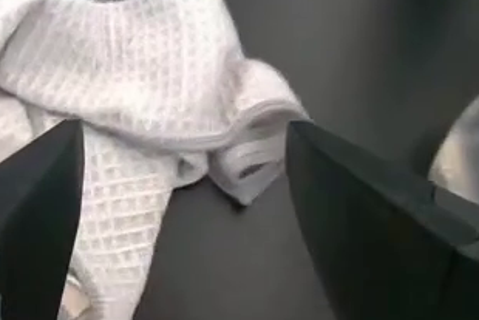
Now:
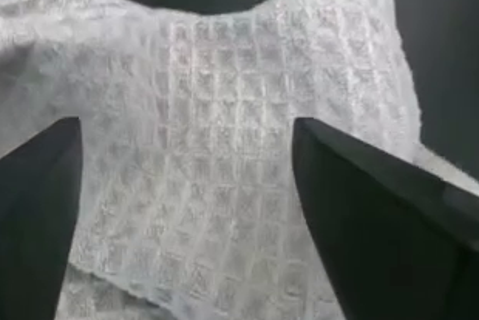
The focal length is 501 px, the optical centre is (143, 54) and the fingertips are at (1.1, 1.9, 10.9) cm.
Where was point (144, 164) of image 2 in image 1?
[103, 71]
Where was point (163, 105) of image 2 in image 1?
[108, 42]
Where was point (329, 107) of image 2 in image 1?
[188, 26]
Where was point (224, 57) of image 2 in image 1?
[137, 16]
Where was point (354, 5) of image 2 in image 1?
out of view
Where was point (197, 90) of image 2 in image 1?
[125, 34]
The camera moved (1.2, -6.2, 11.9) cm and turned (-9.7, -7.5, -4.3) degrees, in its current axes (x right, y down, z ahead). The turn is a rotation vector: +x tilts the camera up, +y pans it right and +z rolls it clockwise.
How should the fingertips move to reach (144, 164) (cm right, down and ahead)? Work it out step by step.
In image 1: (103, 71)
Lens distortion: small
With the camera's turn undone = (103, 71) rotated by (9.7, 7.5, 4.3) degrees = (171, -15)
Parallax in y = -15 - 164 = -179 px
Pixels from centre = -15 - 54 = -69 px
Depth = (focal length * move down - pixels from centre * move ahead) / parallax = (501 * (-6.2) - (-69) * 11.9) / (-179) = (-3106.2 - (-821.1)) / (-179) = -2285.1 / (-179) = 12.8 cm
Right of the camera = (x - centre x) * depth / focal length = (144 - 143) * 12.8 / 501 = 0.0 cm
Down from the camera = (y - centre y) * depth / focal length = (164 - 54) * 12.8 / 501 = 2.8 cm
From the fingertips = (right, down, depth) - fingertips = (0.0, 2.8, 12.8) - (1.1, 1.9, 10.9) = (-1.1, 0.9, 1.9) cm
Between the fingers? maybe
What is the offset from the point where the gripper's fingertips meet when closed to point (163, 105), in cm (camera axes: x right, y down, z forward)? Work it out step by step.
In image 1: (108, 42)
Lens distortion: small
With the camera's turn undone = (108, 42) rotated by (9.7, 7.5, 4.3) degrees = (178, -44)
Parallax in y = -44 - 105 = -149 px
Pixels from centre = -44 - 54 = -98 px
Depth = (focal length * move down - pixels from centre * move ahead) / parallax = (501 * (-6.2) - (-98) * 11.9) / (-149) = (-3106.2 - (-1166.2)) / (-149) = -1940 / (-149) = 13.0 cm
Right of the camera = (x - centre x) * depth / focal length = (163 - 143) * 13.0 / 501 = 0.5 cm
Down from the camera = (y - centre y) * depth / focal length = (105 - 54) * 13.0 / 501 = 1.3 cm
From the fingertips = (right, down, depth) - fingertips = (0.5, 1.3, 13.0) - (1.1, 1.9, 10.9) = (-0.6, -0.6, 2.1) cm
Between the fingers? no
